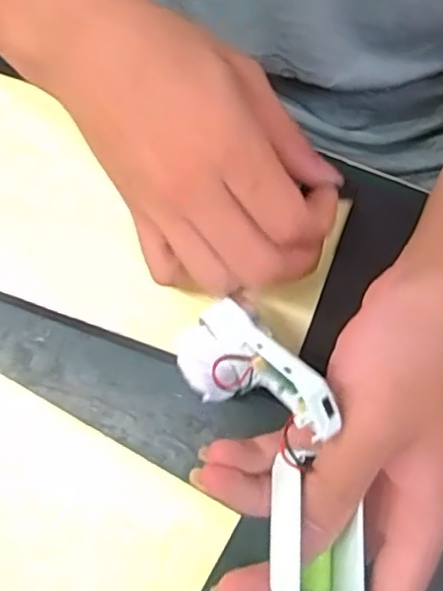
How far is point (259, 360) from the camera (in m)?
0.241
